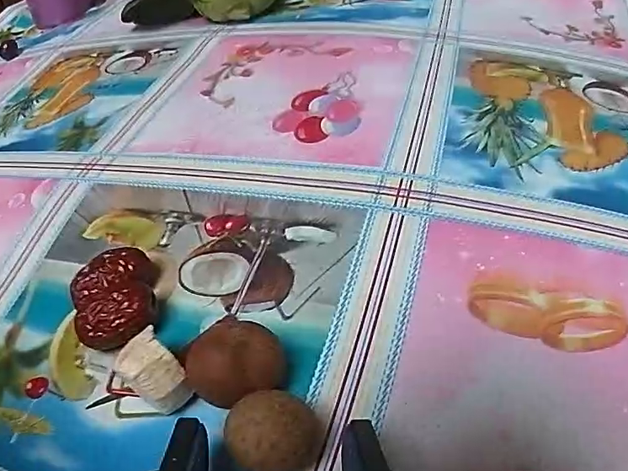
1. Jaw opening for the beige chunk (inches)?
roughly 0.6 inches
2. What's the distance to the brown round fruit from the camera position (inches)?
roughly 5.2 inches
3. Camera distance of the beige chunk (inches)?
roughly 5.3 inches
